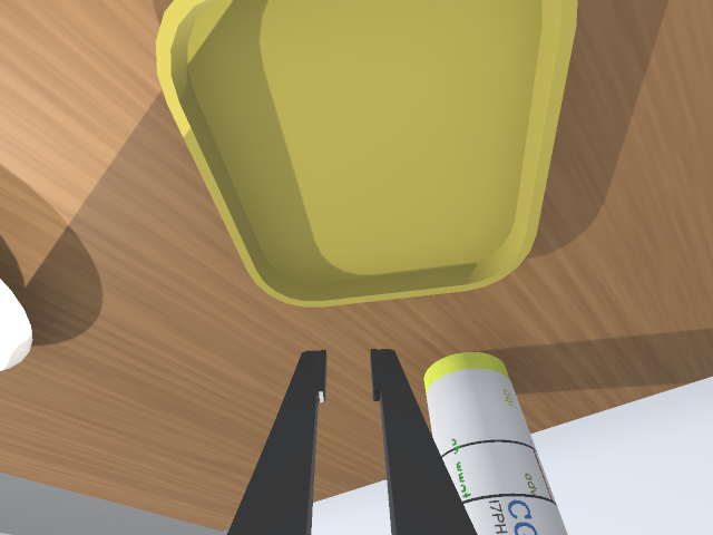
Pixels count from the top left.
[INFO] the tray located at [370, 136] z distance from camera: 16.3 centimeters
[INFO] the bottle located at [489, 447] z distance from camera: 21.6 centimeters
[INFO] the surface at [140, 155] z distance from camera: 17.4 centimeters
